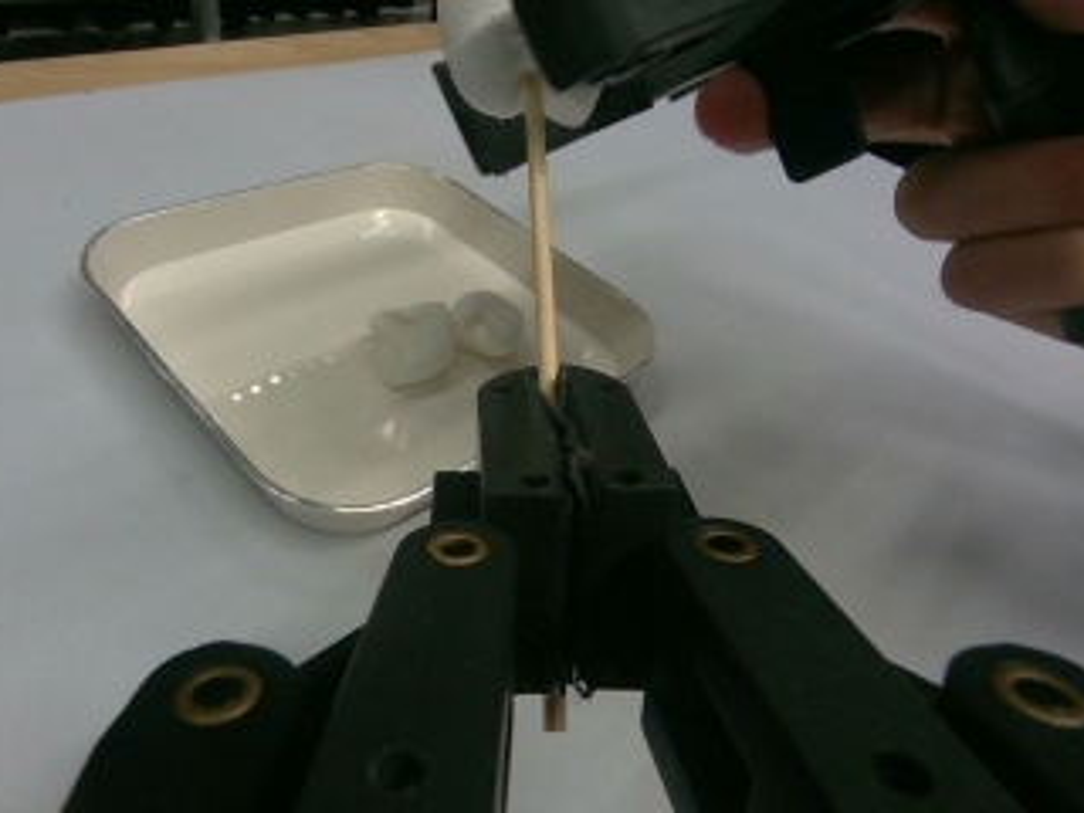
- What would you say the width of the white marshmallow located at (414,337) is (meters)?
- 0.025 meters, roughly.
- How far is the white marshmallow located at (414,337) from where the picture was taken (meters)?
- I'd say 0.233 meters.
- What's the camera's distance to the shallow white square tray located at (245,279) (meters)?
- Its depth is about 0.265 meters.
